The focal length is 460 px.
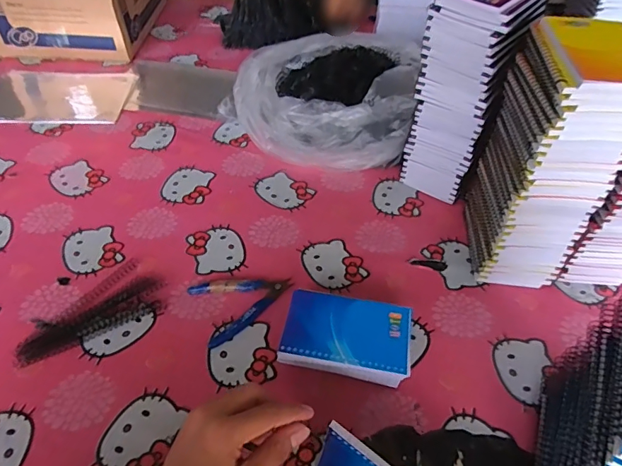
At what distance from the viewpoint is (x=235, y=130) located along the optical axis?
2.672ft

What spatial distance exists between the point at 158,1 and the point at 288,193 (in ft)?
2.422

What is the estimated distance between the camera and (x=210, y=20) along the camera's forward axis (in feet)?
3.705

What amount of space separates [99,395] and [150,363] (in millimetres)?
57

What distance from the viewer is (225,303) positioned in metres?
0.557

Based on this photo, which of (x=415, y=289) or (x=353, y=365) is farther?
(x=415, y=289)

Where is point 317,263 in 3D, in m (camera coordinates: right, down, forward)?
(0.008, 0.041, 0.608)

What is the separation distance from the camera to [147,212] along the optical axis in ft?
2.180

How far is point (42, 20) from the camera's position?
93.9 centimetres

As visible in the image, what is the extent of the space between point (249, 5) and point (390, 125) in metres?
0.558

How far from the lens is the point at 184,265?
23.57 inches

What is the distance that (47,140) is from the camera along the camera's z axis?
78.3 cm

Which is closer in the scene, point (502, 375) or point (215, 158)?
point (502, 375)

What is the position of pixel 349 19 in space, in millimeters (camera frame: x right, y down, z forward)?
(107, -597, 1284)

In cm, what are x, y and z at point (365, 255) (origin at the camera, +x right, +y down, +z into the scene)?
(7.2, 3.1, 61.6)

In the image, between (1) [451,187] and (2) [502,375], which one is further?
(1) [451,187]

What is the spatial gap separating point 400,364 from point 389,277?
15.0cm

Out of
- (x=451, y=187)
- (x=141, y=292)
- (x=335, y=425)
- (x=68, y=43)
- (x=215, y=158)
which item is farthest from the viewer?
(x=68, y=43)

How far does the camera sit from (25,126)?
2.655 feet

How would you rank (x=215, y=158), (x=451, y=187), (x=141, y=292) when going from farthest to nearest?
(x=215, y=158) > (x=451, y=187) > (x=141, y=292)

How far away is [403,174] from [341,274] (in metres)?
0.210

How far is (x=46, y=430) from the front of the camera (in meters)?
0.452

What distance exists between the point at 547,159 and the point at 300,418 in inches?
13.33
